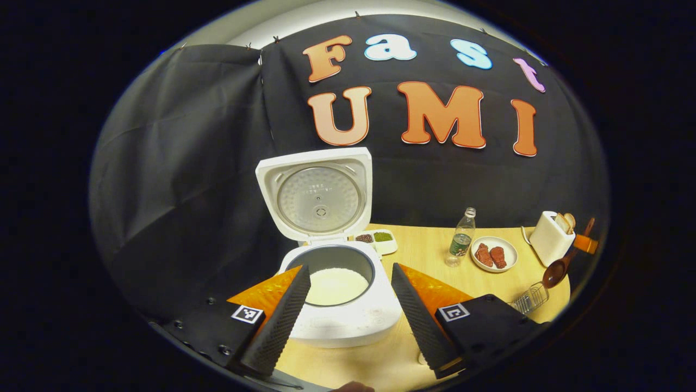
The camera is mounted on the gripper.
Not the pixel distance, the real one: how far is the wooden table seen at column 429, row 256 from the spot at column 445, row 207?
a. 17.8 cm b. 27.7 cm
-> b. 27.7 cm
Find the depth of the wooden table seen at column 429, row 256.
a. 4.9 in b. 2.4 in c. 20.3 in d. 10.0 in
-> c. 20.3 in
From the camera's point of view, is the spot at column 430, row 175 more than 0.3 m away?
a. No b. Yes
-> b. Yes
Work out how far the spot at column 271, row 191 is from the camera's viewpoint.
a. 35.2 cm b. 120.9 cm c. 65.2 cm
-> a. 35.2 cm
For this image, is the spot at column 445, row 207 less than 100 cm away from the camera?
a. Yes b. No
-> a. Yes
